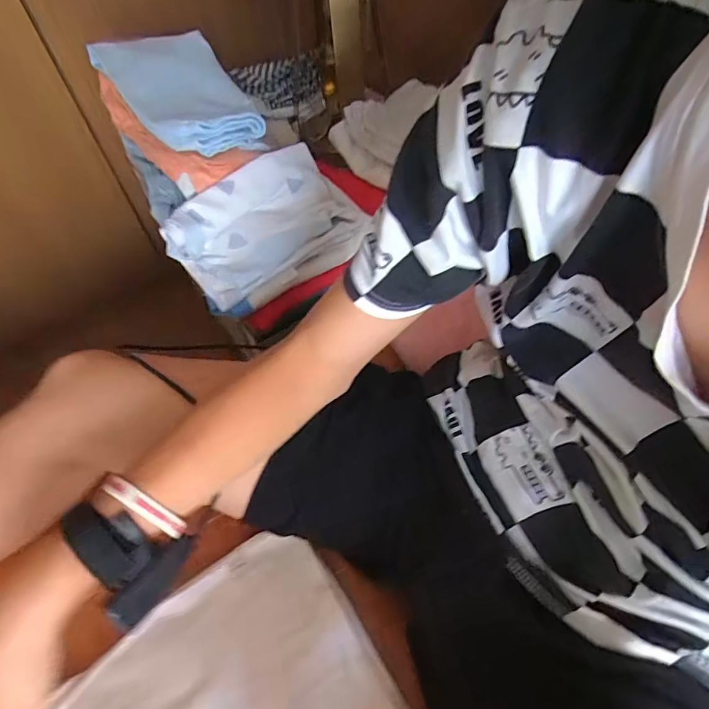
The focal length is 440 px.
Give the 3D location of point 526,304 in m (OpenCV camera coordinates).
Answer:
(0.122, -0.035, 0.314)

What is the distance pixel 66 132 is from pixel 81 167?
0.132 metres

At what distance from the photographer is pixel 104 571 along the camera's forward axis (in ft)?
0.947

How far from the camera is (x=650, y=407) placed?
1.024ft

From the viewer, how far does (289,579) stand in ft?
1.475

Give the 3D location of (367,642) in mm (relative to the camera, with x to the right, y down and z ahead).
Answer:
(13, 272, 418)

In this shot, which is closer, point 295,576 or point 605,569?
point 605,569

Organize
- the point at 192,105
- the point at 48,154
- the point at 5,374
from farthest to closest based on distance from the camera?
the point at 5,374 > the point at 48,154 > the point at 192,105

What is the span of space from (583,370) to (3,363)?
178.3 centimetres

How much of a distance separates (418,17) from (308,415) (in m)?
0.777

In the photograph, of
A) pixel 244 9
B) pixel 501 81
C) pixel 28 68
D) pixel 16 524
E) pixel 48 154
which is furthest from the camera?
pixel 48 154

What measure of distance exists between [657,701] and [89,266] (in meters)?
1.943

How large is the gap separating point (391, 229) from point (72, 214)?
5.109 ft

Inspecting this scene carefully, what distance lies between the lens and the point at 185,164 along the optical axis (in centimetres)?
58.7

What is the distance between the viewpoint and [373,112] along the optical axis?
713 millimetres

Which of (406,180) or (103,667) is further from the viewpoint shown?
(103,667)

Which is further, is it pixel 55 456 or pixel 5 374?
pixel 5 374

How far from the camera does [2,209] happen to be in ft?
4.647

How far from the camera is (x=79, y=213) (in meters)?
1.463

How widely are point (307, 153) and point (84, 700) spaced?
0.661 m

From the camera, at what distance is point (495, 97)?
0.218 meters

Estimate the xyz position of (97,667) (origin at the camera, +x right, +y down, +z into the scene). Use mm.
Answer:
(-238, 290, 410)

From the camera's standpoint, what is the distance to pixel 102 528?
295 mm
